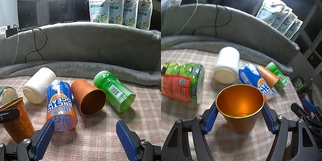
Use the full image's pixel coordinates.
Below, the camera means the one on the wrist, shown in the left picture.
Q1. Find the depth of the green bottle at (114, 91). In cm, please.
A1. 23.4 cm

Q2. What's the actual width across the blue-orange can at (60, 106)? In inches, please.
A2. 2.1 in

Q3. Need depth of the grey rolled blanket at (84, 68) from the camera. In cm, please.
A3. 35.1 cm

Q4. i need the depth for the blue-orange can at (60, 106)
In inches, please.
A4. 7.4 in

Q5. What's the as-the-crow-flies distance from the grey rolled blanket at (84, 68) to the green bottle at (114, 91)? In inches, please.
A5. 6.4 in

